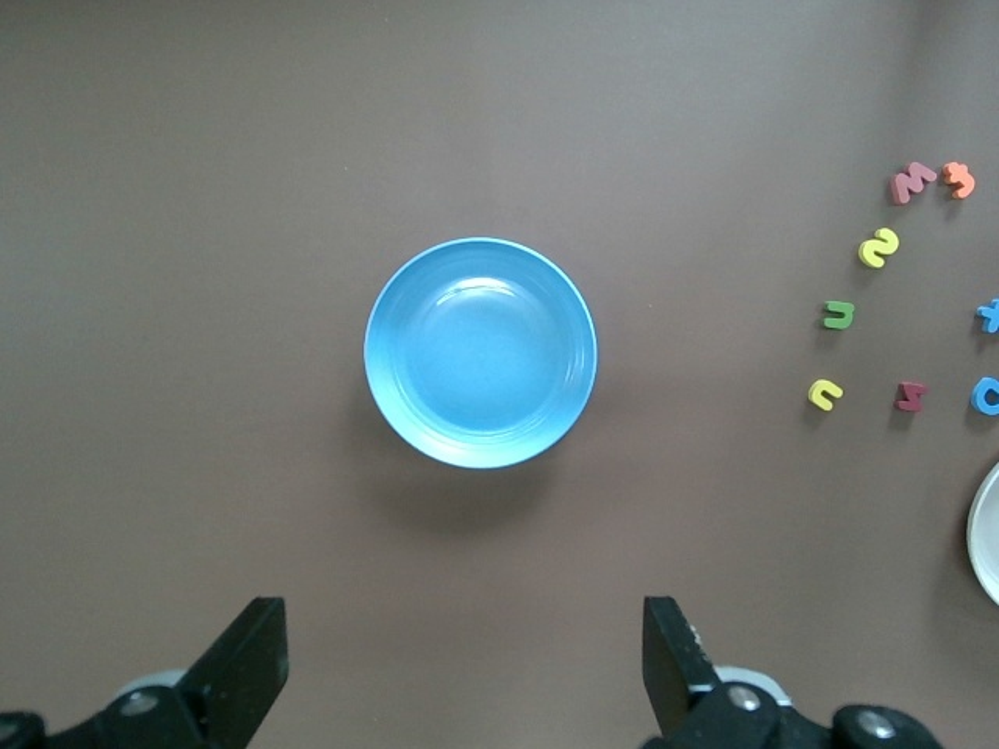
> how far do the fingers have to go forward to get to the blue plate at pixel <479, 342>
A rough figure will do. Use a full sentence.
The forward offset of the blue plate at pixel <479, 342> from the gripper's fingertips along the approach axis is 0.37 m.
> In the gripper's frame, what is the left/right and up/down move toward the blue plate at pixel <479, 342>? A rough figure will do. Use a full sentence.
The in-plane displacement from the gripper axis to the blue plate at pixel <479, 342> amounts to 0.01 m to the left and 0.06 m up.
